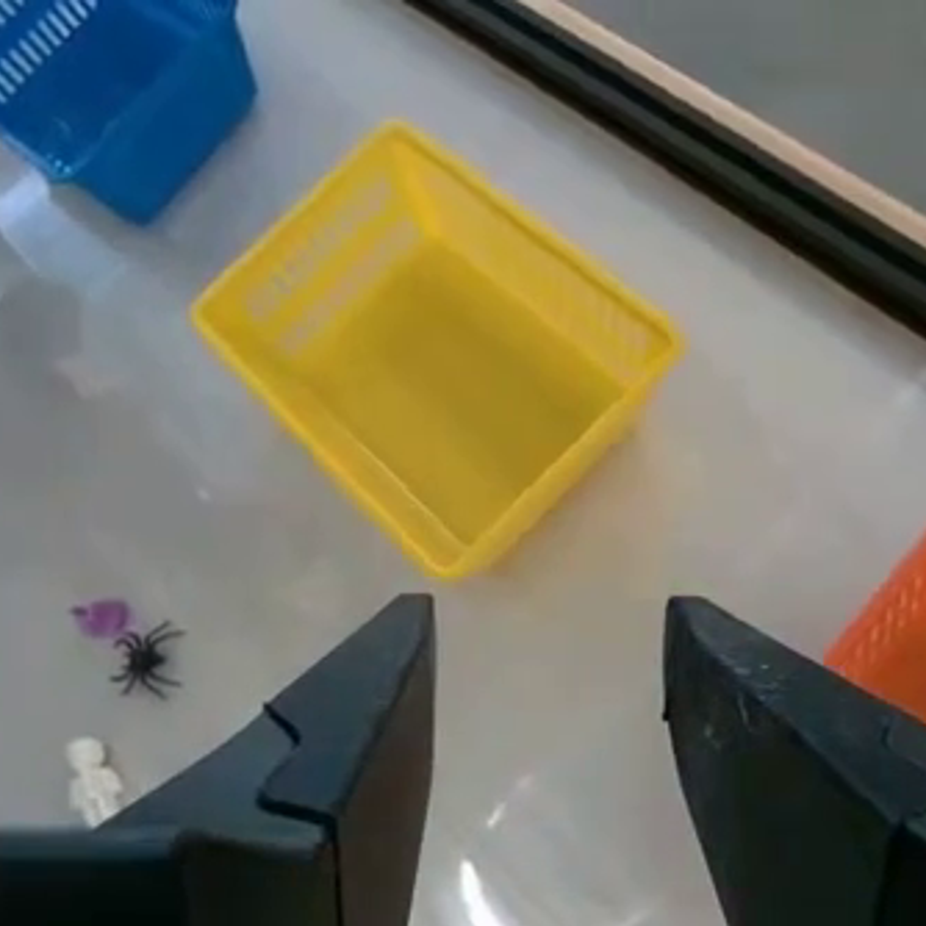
1. If the black spider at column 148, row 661 were dragged vertically to the bottom of the photo, would the bottom-right quarter contain it?
No
2. Which half of the picture would contain the black spider, left or right, after a flip that keeps the top and bottom edges where they are?
Right
